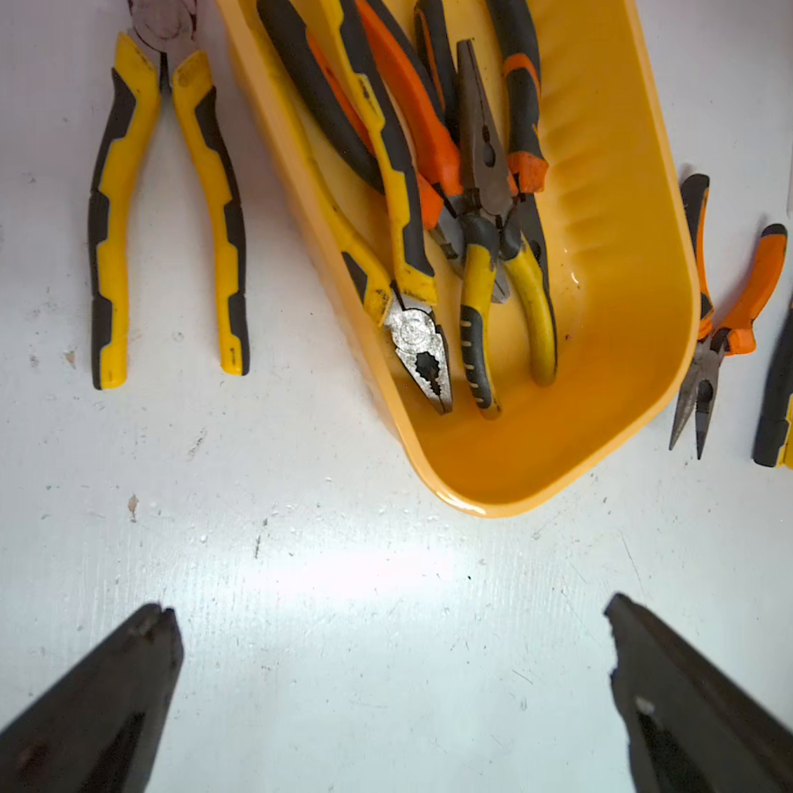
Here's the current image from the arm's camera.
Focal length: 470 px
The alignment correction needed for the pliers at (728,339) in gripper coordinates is 22 cm right and 4 cm down.
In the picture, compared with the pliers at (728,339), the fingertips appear lower.
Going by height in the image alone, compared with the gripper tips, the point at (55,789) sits lower.
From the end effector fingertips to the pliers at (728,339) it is 31 cm.
